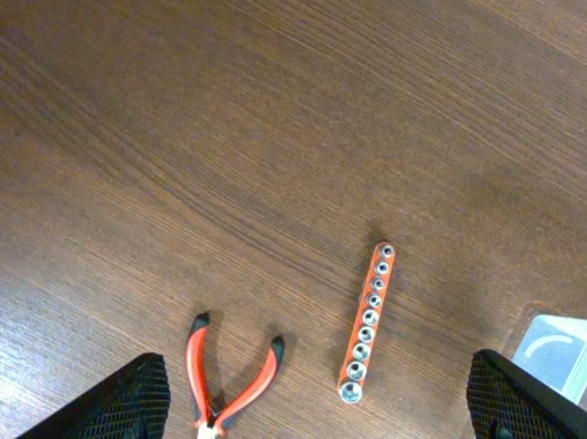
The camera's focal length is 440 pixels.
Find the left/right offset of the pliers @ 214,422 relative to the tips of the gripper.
The lateral shift required before the jaws line up with the pliers @ 214,422 is 8.0 centimeters left.

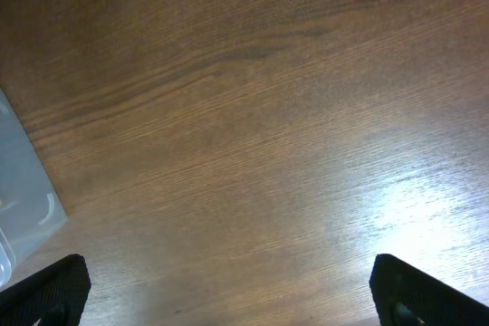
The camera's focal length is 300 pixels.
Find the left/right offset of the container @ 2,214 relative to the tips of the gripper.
The lateral shift required before the jaws line up with the container @ 2,214 is 18.0 centimeters left.

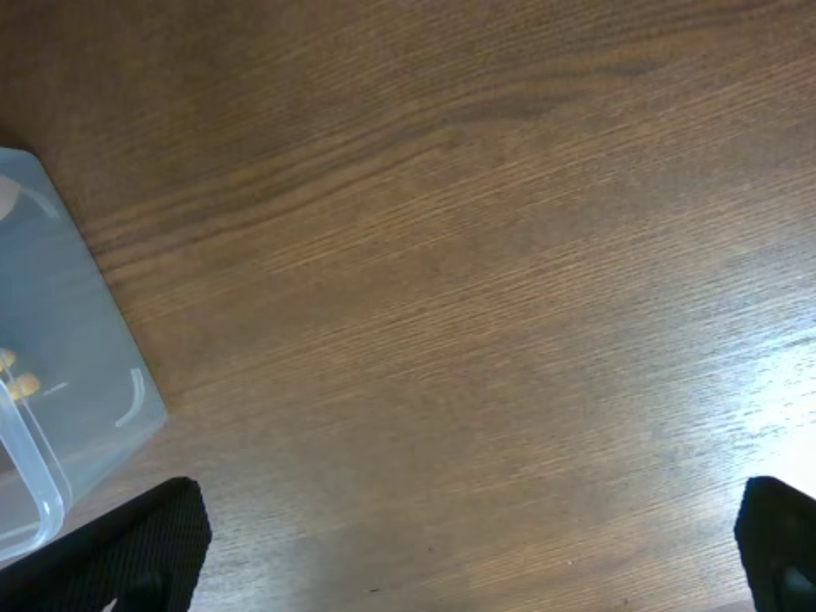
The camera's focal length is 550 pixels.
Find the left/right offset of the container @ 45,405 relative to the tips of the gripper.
The lateral shift required before the jaws line up with the container @ 45,405 is 18.1 centimeters left.

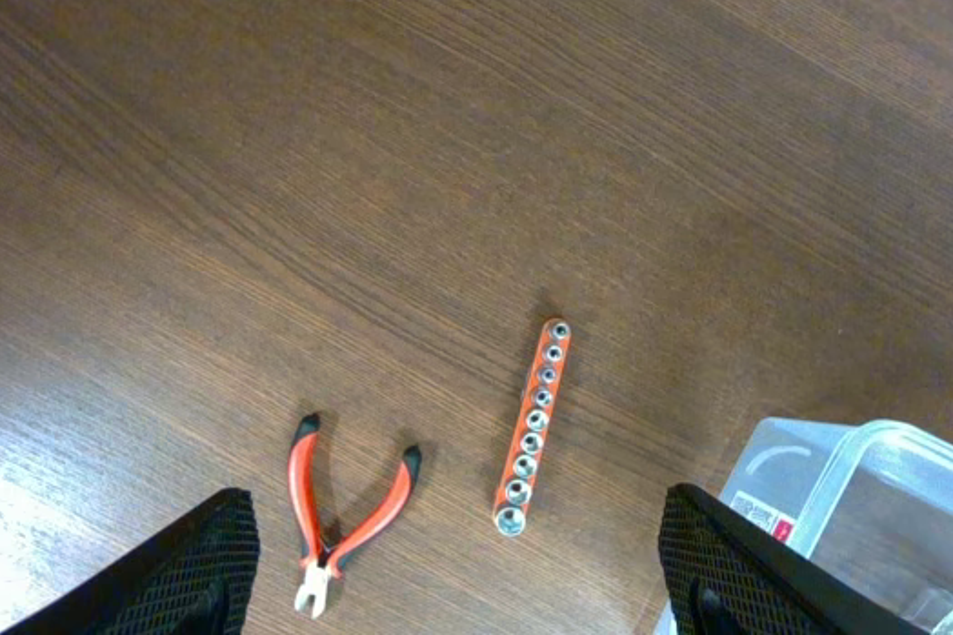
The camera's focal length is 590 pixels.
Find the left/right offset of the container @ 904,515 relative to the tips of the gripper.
The lateral shift required before the jaws line up with the container @ 904,515 is 26.1 centimeters right.

